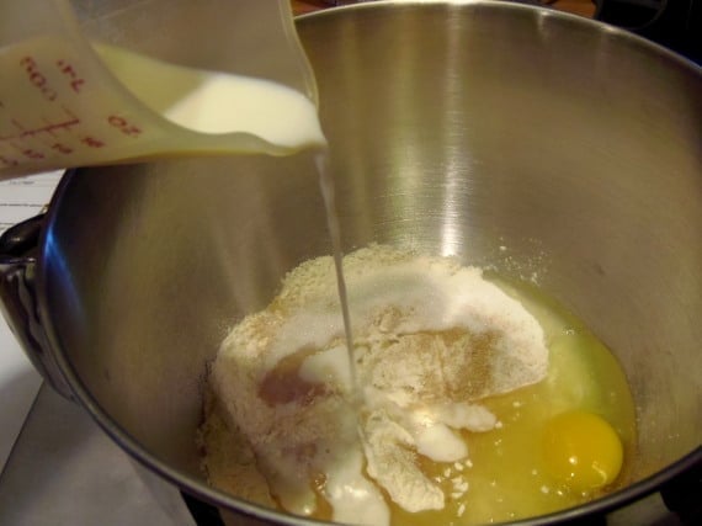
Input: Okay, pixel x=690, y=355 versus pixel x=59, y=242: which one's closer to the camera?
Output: pixel x=59, y=242
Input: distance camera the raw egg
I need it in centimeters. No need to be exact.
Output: 50
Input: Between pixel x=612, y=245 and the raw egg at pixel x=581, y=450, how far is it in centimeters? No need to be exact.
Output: 11
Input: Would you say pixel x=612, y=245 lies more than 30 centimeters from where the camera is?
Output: Yes.
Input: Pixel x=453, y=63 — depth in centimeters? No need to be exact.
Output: 55
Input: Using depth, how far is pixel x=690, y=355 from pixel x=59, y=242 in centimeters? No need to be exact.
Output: 29
